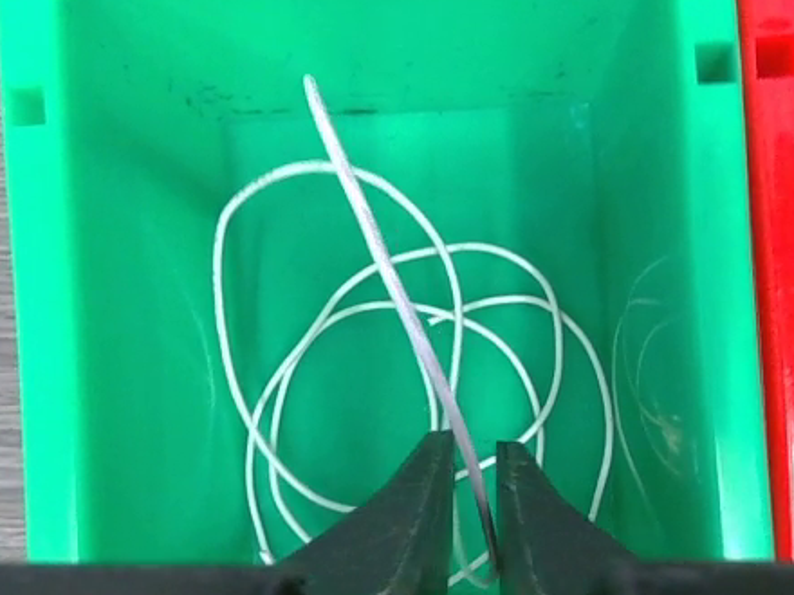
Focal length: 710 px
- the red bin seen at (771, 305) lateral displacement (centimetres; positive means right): 4.8
